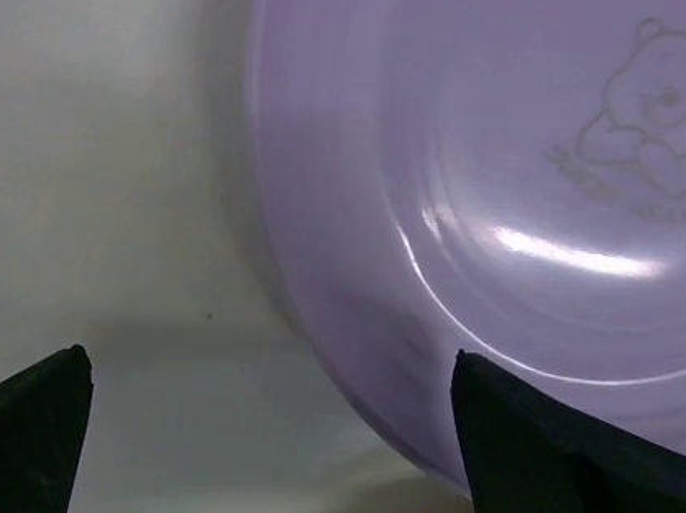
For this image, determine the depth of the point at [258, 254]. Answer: 15.0 centimeters
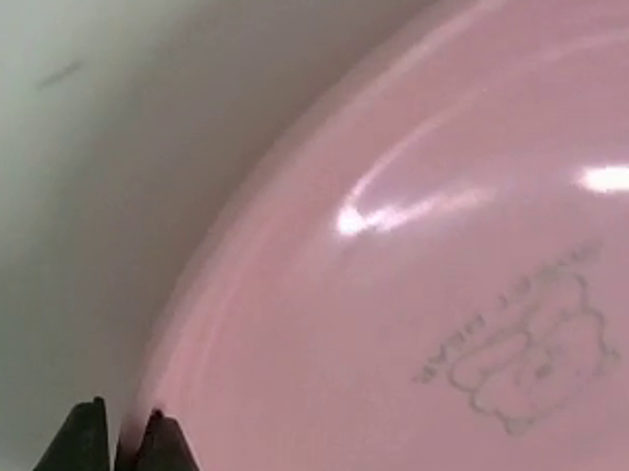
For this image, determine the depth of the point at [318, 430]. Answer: 16.9 centimeters
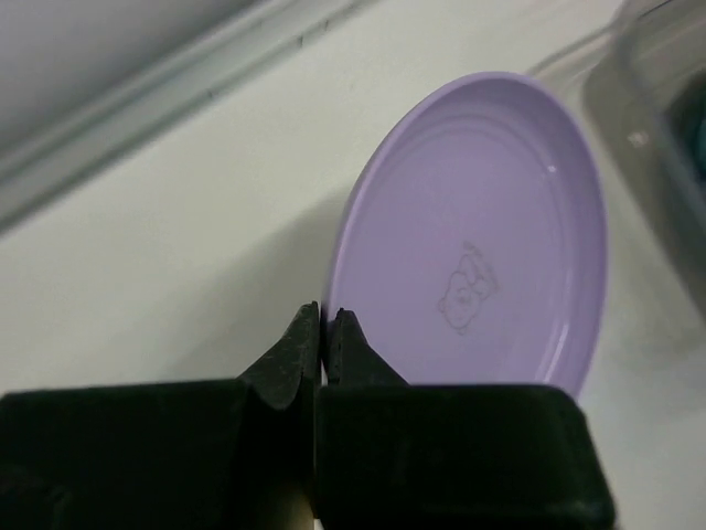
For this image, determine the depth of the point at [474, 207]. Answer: 19.0 centimeters
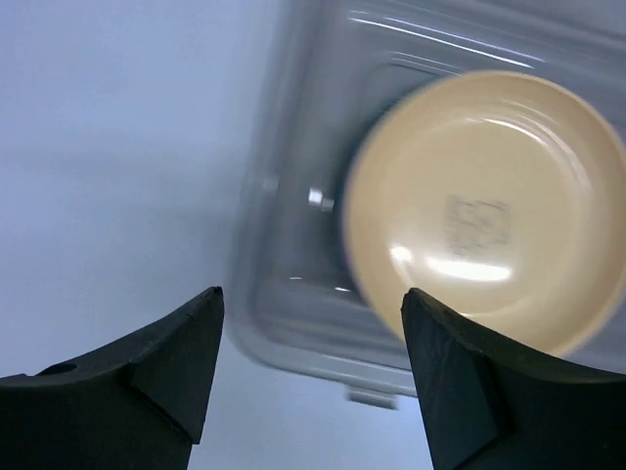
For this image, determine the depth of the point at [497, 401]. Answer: 7.3 centimeters
